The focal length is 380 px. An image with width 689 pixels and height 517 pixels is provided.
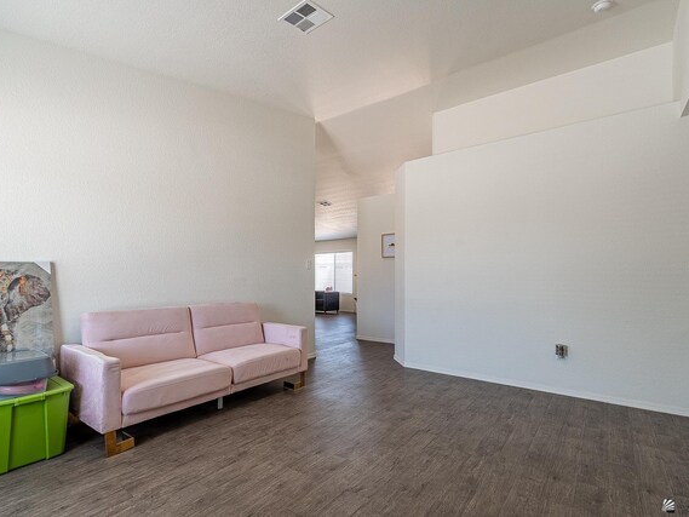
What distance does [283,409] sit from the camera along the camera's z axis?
10.3 ft

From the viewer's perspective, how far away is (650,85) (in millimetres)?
3485

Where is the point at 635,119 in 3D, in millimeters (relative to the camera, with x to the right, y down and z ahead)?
(2457, -1180, 3282)

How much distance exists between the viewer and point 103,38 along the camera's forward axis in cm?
291

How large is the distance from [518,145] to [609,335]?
194 centimetres

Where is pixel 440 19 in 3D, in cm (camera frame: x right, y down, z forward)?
(74, -185, 294)

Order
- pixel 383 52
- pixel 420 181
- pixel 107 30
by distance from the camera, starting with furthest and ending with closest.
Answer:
pixel 420 181, pixel 383 52, pixel 107 30

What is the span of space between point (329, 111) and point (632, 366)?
160 inches

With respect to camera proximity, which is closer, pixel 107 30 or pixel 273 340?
pixel 107 30

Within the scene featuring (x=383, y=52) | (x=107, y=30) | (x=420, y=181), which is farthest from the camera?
(x=420, y=181)

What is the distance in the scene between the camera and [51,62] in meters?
2.87

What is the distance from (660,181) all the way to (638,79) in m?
1.07

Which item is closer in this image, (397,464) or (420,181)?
(397,464)

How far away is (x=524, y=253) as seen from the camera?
3773 mm

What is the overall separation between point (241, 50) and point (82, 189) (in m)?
1.78

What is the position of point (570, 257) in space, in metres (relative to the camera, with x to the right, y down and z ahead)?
(2.07, -0.01, 3.53)

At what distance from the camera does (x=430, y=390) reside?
3.68m

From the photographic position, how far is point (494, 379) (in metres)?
3.92

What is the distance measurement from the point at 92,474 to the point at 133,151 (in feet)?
8.30

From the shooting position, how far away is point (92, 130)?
307 cm

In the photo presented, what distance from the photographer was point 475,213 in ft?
13.4

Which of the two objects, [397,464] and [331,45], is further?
[331,45]

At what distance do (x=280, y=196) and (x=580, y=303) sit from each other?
333 centimetres
